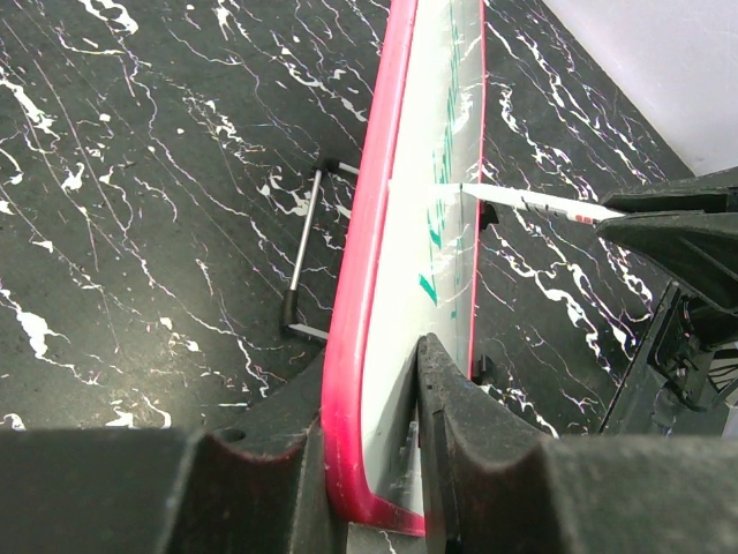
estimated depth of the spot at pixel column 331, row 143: 42 centimeters
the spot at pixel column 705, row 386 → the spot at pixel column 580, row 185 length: 25 centimeters
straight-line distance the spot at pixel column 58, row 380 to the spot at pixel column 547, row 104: 56 centimeters
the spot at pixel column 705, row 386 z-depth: 50 centimeters
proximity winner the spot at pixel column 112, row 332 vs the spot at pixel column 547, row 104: the spot at pixel column 112, row 332
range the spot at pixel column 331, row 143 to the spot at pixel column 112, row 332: 22 centimeters
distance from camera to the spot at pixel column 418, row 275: 13 centimeters
